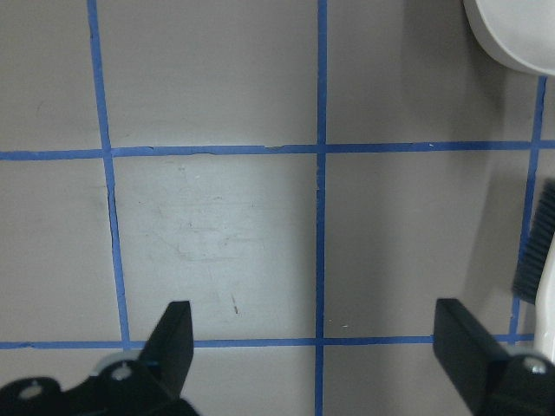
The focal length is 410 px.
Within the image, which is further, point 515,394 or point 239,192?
point 239,192

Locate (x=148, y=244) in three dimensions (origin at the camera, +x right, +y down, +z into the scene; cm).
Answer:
(-15.8, 4.4, 47.2)

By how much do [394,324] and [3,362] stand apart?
48.8 cm

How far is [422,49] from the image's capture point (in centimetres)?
43.1

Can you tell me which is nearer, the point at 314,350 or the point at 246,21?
the point at 246,21

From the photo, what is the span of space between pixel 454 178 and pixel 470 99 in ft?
0.289

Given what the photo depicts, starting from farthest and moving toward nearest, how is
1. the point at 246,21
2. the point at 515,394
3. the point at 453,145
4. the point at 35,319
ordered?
the point at 35,319, the point at 453,145, the point at 246,21, the point at 515,394

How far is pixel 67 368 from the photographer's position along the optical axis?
1.659 ft

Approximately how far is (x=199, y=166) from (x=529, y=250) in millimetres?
395

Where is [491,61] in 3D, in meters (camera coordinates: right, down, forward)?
(0.222, -0.156, 0.435)

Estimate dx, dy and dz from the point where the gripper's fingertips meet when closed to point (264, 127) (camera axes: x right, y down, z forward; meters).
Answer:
(-0.034, -0.125, 0.286)

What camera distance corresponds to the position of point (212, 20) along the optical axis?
16.62 inches

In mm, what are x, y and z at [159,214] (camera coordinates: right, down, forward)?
(-143, 9, 465)

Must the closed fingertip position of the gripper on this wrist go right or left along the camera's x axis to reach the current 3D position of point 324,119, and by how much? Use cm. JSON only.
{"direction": "right", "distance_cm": 3.2}

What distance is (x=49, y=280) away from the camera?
0.481 meters

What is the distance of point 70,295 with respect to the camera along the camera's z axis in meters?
0.485

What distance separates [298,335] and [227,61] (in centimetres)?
33.0

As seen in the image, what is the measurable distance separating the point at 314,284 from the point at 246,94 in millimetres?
232

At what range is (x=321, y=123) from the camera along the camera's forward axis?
1.461ft

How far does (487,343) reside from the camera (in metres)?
0.110

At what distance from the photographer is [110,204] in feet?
1.516

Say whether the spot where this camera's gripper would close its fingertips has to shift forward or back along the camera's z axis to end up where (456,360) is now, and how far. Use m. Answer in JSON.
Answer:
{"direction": "back", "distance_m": 0.034}

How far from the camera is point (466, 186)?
46.2 cm

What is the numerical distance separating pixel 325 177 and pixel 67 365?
396mm

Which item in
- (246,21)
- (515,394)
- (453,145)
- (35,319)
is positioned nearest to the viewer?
(515,394)

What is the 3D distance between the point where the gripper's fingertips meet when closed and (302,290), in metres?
0.333

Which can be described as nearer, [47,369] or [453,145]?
[453,145]
